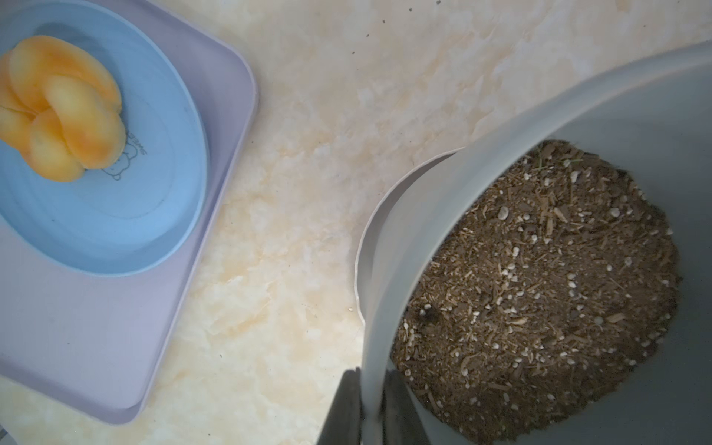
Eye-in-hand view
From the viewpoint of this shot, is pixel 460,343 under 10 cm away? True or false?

False

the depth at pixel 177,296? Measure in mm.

Approximately 245 mm

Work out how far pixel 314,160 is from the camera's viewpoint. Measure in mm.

Approximately 219 mm

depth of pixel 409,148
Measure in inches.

Approximately 8.5 in

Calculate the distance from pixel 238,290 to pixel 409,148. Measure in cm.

Approximately 20.4 cm

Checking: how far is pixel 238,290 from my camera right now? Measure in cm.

Approximately 24.3 cm

